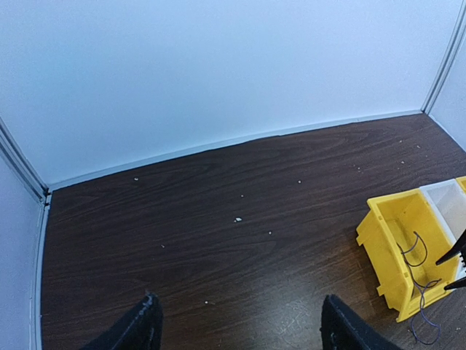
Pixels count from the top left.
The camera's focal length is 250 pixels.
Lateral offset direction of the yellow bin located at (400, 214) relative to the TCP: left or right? right
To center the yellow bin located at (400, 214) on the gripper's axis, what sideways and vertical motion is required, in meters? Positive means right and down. 0.291, 0.123
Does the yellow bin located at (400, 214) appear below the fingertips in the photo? no
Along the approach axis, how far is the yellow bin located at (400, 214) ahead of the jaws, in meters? 0.260
